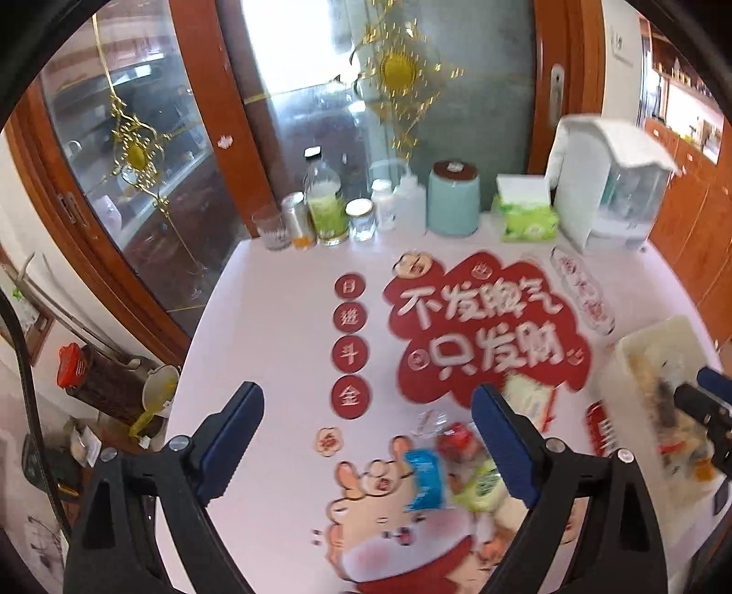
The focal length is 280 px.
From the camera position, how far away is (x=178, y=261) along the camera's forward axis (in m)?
0.738

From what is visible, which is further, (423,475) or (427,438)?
(427,438)

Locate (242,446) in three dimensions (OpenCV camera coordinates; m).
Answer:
(-0.043, 0.048, 0.084)

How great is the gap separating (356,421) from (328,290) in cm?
23.7

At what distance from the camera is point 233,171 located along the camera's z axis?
50.0 centimetres

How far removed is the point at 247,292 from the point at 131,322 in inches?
32.18

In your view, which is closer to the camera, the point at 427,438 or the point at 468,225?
the point at 427,438

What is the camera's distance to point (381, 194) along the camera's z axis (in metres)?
0.508

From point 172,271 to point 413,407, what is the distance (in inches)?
33.66

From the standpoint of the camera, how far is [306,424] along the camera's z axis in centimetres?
34.2

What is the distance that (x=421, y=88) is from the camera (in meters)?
0.404

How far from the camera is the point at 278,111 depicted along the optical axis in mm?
432

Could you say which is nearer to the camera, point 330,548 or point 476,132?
point 330,548

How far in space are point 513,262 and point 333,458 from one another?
1.473ft

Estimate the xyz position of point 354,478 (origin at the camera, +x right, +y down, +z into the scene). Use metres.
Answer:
(-0.012, 0.200, 0.291)

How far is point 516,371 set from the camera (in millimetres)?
345

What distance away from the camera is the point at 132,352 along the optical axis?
103.2 cm
